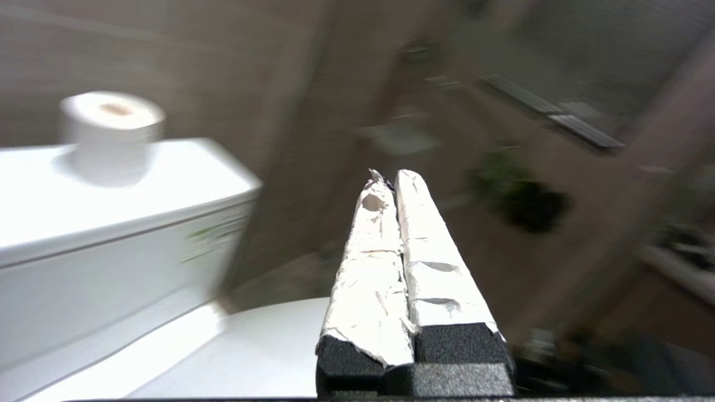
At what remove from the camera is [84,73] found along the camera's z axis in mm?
540

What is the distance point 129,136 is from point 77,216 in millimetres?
111

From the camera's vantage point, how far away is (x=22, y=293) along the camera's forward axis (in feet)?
1.285

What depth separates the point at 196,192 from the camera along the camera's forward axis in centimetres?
54.5

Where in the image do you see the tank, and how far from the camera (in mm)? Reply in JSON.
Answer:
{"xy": [100, 234], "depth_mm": 425}

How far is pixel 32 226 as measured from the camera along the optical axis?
38.3 centimetres

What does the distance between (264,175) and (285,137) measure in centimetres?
12.8

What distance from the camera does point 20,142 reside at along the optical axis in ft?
1.772

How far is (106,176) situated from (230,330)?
359 millimetres

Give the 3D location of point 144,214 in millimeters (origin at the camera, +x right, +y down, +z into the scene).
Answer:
(-274, 8, 466)

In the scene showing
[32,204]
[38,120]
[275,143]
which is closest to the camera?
[32,204]

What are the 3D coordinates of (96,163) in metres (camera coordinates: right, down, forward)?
(-0.333, -0.057, 0.461)

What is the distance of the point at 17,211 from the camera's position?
39.1 cm

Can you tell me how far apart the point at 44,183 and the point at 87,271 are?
4.63 inches

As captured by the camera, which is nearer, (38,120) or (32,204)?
(32,204)

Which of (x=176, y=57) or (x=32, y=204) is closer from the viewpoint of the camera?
(x=32, y=204)

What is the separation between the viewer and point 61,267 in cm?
40.9

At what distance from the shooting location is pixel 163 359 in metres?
0.625
